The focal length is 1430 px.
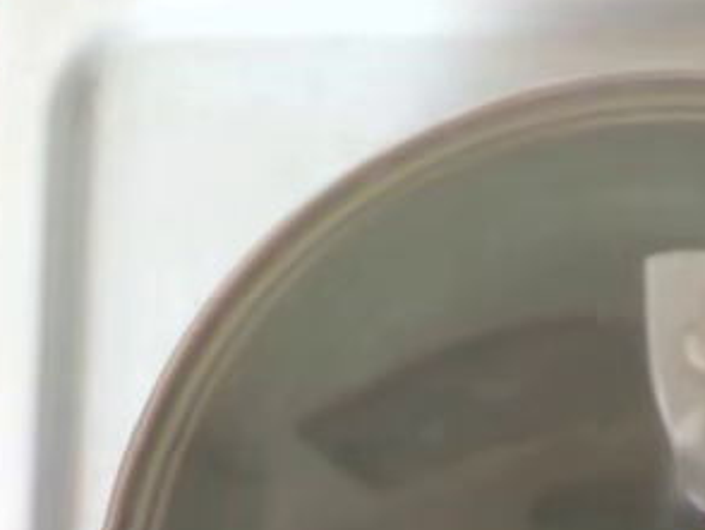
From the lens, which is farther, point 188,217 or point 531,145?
point 188,217

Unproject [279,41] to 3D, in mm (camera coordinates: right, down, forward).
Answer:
(-16, -47, 305)

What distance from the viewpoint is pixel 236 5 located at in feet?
1.003

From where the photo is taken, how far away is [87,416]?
0.991 ft

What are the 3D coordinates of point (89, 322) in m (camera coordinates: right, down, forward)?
(-0.056, 0.012, 0.304)

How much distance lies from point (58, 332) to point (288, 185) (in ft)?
0.189

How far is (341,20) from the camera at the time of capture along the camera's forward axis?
0.998ft

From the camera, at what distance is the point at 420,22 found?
0.303 meters

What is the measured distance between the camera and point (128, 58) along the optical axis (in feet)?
1.008

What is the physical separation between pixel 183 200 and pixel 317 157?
30 mm

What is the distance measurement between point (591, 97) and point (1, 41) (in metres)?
0.150

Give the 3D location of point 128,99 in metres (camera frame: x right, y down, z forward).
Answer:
(-0.048, -0.036, 0.307)

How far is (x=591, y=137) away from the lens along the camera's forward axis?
0.693 feet

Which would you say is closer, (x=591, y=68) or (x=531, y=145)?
(x=531, y=145)

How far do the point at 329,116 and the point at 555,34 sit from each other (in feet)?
0.164

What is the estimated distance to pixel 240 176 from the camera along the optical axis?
11.97 inches

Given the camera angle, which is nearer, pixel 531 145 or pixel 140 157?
pixel 531 145

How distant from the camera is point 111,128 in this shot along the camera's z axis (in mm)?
307

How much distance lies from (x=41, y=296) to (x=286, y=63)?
0.072 meters

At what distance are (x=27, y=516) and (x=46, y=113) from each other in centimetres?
8.5

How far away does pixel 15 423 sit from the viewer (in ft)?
0.980
